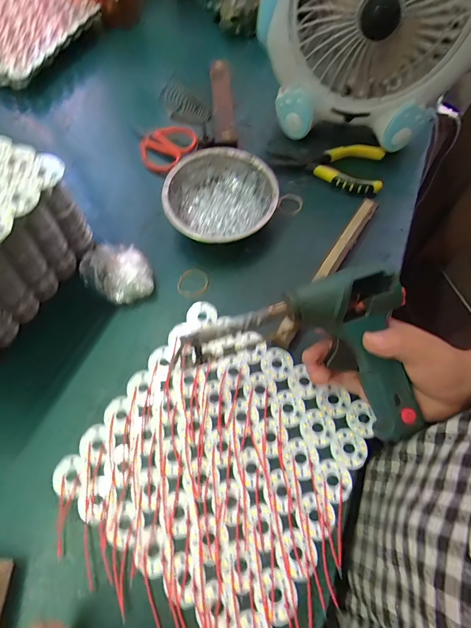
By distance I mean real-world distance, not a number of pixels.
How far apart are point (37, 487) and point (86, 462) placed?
0.149 ft

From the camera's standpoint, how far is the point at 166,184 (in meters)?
0.384

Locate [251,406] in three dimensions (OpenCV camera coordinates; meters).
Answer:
(0.015, 0.086, 0.315)

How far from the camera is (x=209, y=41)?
1.881 feet

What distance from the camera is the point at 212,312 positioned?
0.358 meters

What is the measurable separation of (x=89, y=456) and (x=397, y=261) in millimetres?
373

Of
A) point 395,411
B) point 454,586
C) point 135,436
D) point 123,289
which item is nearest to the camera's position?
point 454,586

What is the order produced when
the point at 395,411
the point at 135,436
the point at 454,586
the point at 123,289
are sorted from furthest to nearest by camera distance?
the point at 123,289, the point at 135,436, the point at 395,411, the point at 454,586

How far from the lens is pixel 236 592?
0.252 meters

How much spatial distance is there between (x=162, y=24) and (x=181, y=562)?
770 mm

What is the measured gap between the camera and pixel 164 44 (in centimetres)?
59.8

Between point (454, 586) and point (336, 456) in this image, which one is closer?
point (454, 586)

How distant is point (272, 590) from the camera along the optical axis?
252mm

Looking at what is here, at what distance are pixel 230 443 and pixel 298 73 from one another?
411 mm

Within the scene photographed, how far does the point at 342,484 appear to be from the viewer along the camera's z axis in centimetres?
28.4

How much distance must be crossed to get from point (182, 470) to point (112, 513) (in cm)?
6.4

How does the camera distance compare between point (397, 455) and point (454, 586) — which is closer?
point (454, 586)

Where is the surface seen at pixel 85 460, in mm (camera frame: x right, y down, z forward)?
(-130, 127, 294)

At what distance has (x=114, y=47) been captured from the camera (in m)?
0.603

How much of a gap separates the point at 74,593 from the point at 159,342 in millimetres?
207

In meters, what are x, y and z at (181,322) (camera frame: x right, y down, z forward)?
(-0.056, 0.009, 0.353)

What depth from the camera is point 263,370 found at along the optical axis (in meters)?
0.330

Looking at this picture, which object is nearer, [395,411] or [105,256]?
[395,411]
